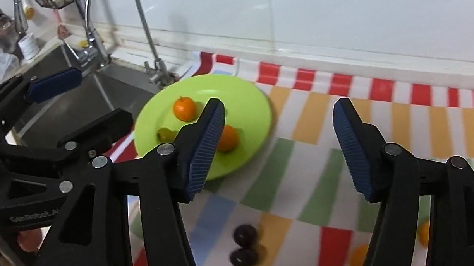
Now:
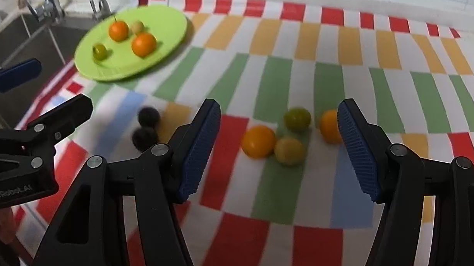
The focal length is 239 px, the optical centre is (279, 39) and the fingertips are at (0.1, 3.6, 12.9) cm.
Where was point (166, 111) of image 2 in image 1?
[262, 223]
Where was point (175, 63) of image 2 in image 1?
[262, 160]
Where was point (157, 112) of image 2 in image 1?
[255, 231]
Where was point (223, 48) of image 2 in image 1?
[314, 142]
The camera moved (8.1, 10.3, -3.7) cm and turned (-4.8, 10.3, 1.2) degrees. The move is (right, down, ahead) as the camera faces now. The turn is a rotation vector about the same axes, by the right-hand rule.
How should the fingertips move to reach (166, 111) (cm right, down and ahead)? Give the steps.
Match in image 1: (262, 223)
Lens distortion: too large to triangulate
Depth ≈ 25.5 cm
Right of the camera ≈ -13.5 cm
Down from the camera ≈ 8.7 cm
From the fingertips = (right, down, depth) - fingertips = (-13.5, 8.7, 25.5) - (0.1, 3.6, 12.9) = (-13.6, 5.1, 12.6) cm
Between the fingers? no
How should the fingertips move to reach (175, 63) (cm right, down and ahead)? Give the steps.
Match in image 1: (262, 160)
Lens distortion: too large to triangulate
Depth ≈ 33.0 cm
Right of the camera ≈ -15.4 cm
Down from the camera ≈ 3.6 cm
From the fingertips = (right, down, depth) - fingertips = (-15.4, 3.6, 33.0) - (0.1, 3.6, 12.9) = (-15.5, 0.0, 20.1) cm
Between the fingers? no
